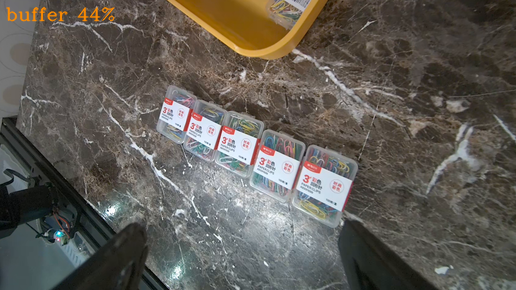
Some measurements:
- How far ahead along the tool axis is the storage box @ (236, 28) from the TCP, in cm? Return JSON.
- {"estimate_cm": 23.8}
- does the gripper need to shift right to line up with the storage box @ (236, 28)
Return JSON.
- {"estimate": false}
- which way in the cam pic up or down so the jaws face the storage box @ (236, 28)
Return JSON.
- {"estimate": "up"}
